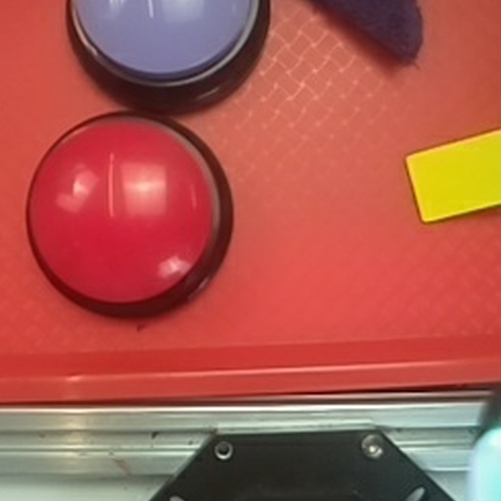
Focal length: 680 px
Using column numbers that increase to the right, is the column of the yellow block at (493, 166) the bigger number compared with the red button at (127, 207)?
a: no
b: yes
b
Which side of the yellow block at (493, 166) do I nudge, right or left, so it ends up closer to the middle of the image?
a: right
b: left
a
